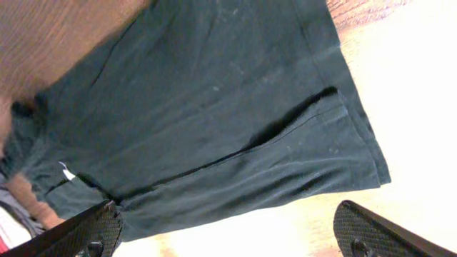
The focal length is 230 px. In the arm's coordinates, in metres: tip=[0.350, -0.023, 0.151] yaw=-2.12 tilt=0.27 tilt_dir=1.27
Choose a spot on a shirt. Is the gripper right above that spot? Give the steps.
Shirt: at (214, 107)
Where the gripper would land: (268, 90)
Gap right in the image ≈ -0.056 m
Gap up in the image ≈ -0.025 m
Image right, in the arm's axes = (cos(yaw), sin(yaw)) = (cos(-2.12), sin(-2.12)) = (-0.522, -0.853)
Image up, in the arm's axes = (-sin(yaw), cos(yaw)) = (0.853, -0.522)
Move = gap right * image right + gap up * image up = -0.056 * (-0.522, -0.853) + (-0.025) * (0.853, -0.522) = (0.008, 0.061) m
Target = tip + move = (0.350, -0.023) + (0.008, 0.061) = (0.358, 0.038) m
Distance to move = sqrt(0.008^2 + 0.061^2) = 0.062 m
Lined up (within 0.02 m)? 0.062 >= 0.02, so no
